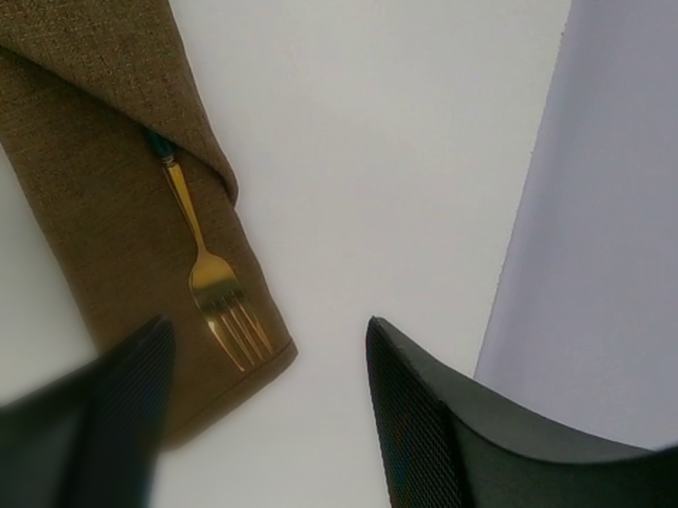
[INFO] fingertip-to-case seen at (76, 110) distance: 123 millimetres
